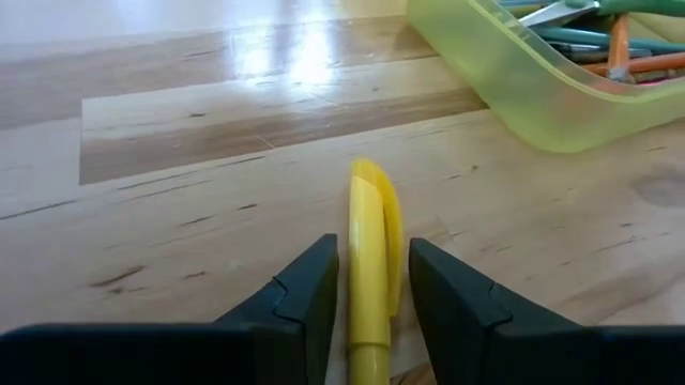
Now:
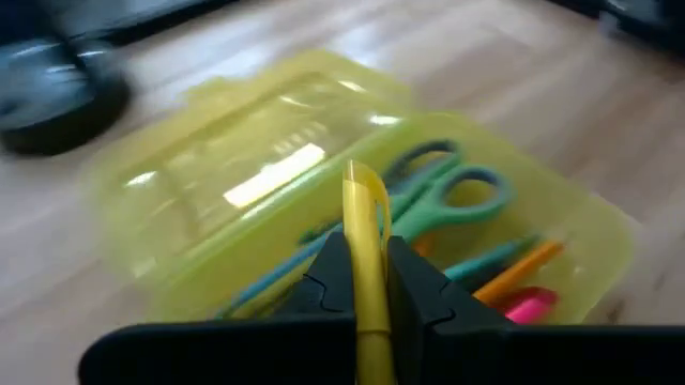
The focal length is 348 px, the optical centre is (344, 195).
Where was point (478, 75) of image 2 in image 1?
out of view
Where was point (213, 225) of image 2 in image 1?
out of view
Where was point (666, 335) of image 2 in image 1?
on the gripper
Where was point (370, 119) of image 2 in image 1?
out of view
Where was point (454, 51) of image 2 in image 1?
out of view
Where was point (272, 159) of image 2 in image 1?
out of view
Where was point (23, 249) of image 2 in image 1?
out of view
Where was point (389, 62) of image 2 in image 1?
out of view
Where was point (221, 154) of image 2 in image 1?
out of view
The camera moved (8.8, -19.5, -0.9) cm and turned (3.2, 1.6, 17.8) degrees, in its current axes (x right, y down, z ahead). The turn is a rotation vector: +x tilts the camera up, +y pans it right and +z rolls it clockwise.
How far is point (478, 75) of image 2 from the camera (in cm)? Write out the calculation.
In image 1: out of view, so can't triangulate
Depth ≈ 31.4 cm
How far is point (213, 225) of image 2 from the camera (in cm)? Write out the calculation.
In image 1: out of view, so can't triangulate
Depth ≈ 23.5 cm
